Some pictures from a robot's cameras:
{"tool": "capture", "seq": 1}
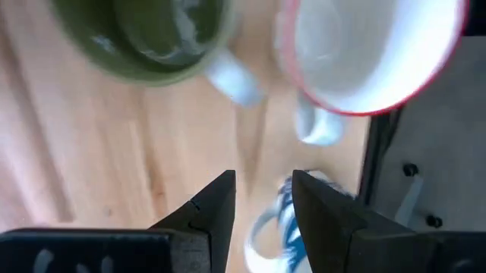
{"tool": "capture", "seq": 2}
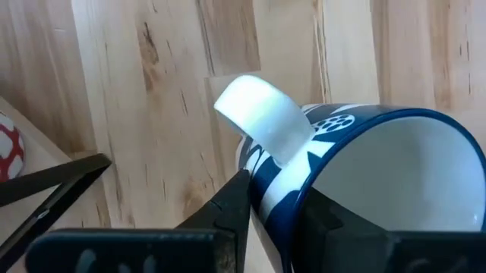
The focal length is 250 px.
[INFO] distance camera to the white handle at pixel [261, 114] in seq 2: 85mm.
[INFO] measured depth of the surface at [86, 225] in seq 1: 273mm.
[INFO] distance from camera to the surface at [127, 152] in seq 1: 243mm.
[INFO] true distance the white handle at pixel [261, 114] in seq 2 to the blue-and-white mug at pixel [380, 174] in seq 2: 77mm.
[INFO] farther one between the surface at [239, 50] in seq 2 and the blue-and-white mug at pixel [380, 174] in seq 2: The surface at [239, 50] in seq 2.
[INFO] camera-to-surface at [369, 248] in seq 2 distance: 43mm.
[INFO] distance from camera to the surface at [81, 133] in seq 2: 185mm.
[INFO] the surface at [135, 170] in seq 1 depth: 250mm.
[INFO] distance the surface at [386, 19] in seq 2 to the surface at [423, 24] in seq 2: 29mm.
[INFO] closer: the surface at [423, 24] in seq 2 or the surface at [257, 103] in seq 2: The surface at [257, 103] in seq 2.
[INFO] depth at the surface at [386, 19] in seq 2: 184mm.
